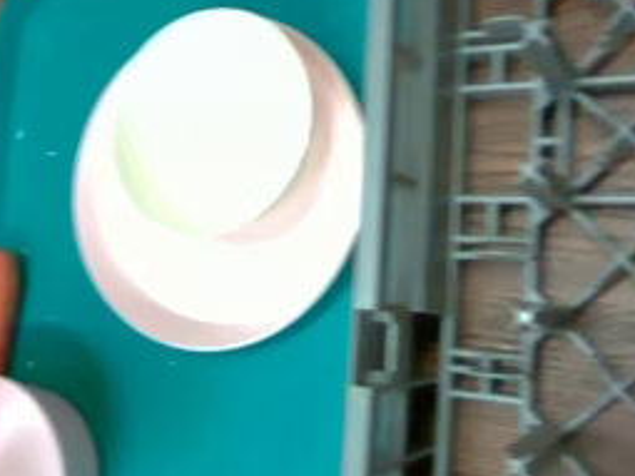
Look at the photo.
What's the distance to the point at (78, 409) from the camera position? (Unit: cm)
49.0 centimetres
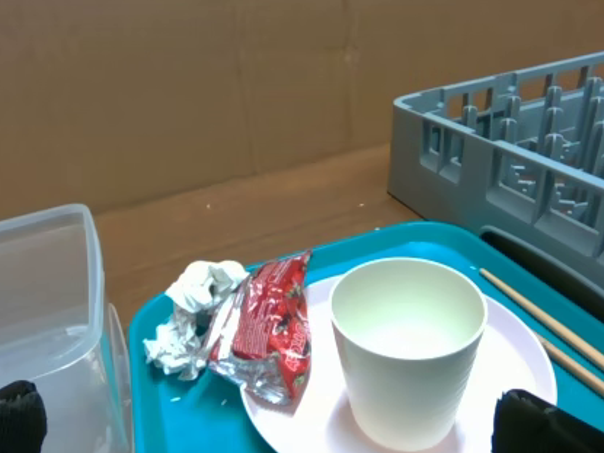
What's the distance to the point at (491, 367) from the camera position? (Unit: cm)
30.4 centimetres
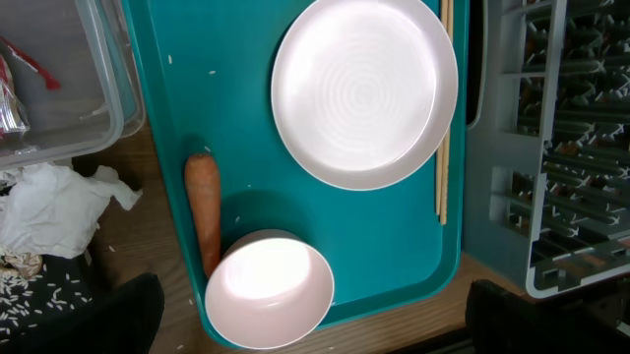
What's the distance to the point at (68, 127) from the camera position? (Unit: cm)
26.1 centimetres
